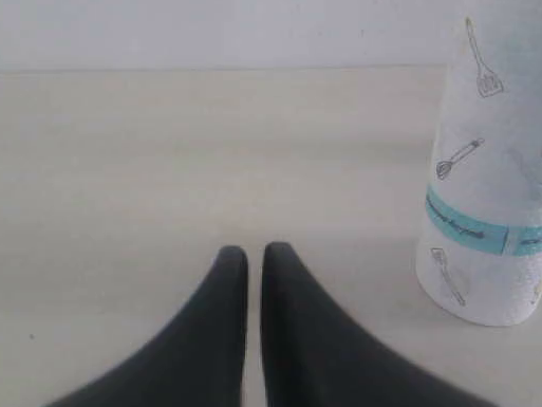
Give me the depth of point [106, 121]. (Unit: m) 0.574 metres or so.
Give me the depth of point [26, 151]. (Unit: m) 0.519 metres or so.
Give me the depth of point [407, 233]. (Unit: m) 0.417 metres or so.
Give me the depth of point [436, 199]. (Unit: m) 0.320 metres or so.
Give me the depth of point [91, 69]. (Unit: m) 0.686 metres or so.
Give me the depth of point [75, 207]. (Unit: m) 0.445 metres or so.
